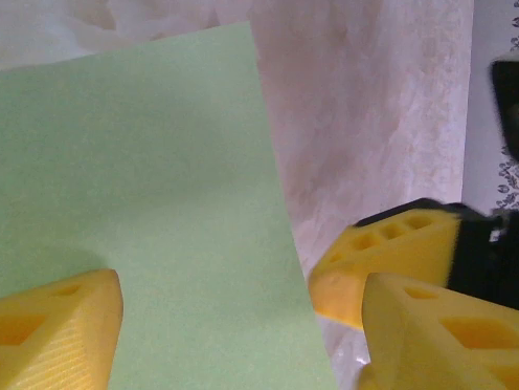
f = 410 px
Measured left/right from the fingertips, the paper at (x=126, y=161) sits 3 cm to the left.
